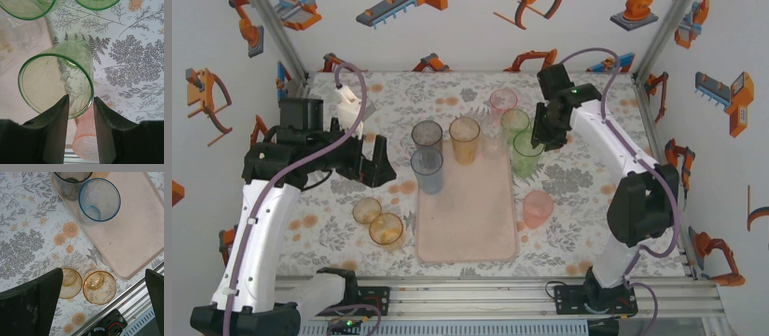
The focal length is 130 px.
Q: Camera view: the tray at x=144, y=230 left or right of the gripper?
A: right
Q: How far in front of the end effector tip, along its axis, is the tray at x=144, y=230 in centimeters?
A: 26.0 cm
